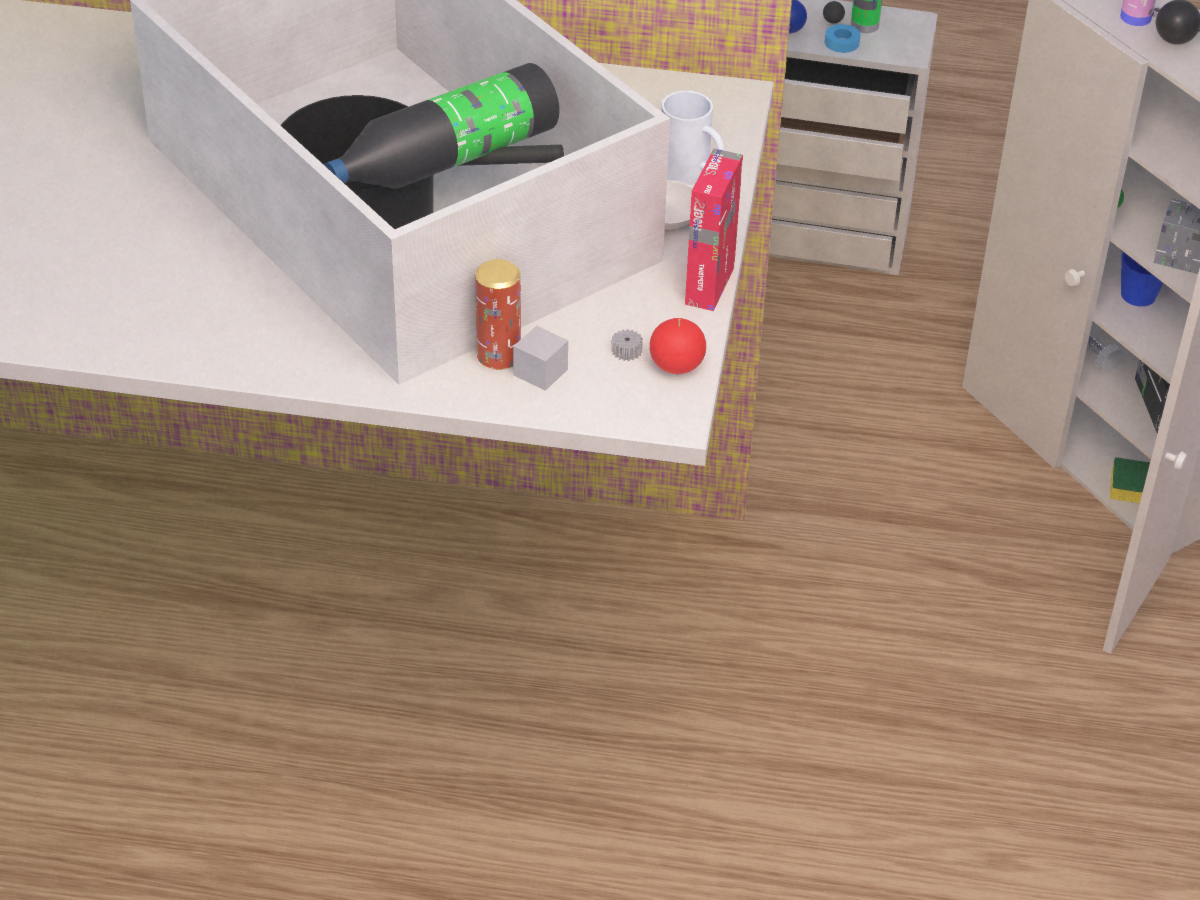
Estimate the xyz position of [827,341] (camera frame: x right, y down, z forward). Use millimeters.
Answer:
(419, -200, 4303)

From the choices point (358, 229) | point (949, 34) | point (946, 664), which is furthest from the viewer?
point (949, 34)

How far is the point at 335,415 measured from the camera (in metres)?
2.770

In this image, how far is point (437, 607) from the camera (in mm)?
3803

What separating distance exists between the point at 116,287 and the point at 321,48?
0.508 m

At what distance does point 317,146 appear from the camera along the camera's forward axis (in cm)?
303.2

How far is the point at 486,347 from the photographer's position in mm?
2778

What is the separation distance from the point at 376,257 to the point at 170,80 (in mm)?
479

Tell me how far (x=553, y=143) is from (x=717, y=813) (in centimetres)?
108.3

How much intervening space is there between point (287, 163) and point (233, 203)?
0.215m

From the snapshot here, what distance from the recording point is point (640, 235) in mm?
2902

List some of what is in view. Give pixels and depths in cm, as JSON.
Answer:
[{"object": "bottle", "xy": [451, 129], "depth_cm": 283.6}, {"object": "gear", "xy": [627, 345], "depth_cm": 281.1}]

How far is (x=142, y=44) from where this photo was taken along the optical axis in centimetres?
299.8

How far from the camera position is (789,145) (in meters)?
4.180

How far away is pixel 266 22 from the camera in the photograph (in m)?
3.112

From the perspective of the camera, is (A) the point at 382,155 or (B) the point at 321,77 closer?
(A) the point at 382,155

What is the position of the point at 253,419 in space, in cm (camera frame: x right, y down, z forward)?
(-59.0, -5.2, 398.1)
